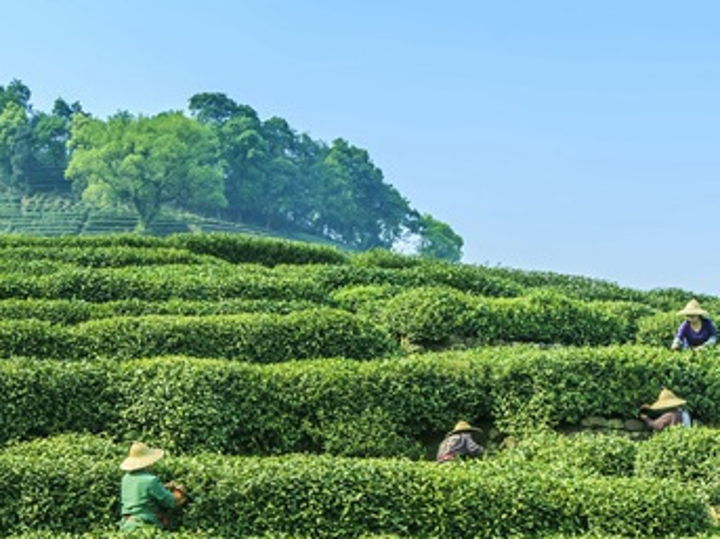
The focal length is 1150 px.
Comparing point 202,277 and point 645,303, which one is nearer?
point 202,277

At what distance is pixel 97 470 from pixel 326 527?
11.0 ft

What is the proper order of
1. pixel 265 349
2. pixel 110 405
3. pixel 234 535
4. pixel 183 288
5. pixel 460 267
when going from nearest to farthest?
pixel 234 535 → pixel 110 405 → pixel 265 349 → pixel 183 288 → pixel 460 267

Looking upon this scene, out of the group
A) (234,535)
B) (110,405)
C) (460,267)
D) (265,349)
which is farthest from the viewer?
(460,267)

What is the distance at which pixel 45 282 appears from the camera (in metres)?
27.4

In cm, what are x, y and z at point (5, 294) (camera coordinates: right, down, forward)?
(-848, 58, 2677)

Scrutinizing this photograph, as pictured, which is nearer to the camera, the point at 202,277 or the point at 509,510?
the point at 509,510

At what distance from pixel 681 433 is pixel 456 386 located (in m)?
4.07

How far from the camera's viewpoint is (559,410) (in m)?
20.9

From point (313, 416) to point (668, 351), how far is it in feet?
23.6

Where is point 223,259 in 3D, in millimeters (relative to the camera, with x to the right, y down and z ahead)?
(-4338, -327, 36328)

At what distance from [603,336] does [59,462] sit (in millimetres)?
15452

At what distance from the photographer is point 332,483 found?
15.9 metres

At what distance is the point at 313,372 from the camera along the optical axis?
20.4 metres

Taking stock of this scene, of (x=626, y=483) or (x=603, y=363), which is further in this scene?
(x=603, y=363)

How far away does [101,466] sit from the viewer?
15989mm

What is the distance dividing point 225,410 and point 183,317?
16.4 feet

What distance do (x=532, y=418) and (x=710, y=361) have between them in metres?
3.88

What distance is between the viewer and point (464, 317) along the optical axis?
25.8 metres

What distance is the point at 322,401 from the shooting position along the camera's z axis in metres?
20.0

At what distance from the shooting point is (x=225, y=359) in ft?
71.8

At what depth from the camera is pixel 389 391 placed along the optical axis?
66.8ft

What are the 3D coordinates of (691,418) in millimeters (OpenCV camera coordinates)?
(6046, 2780, 21899)
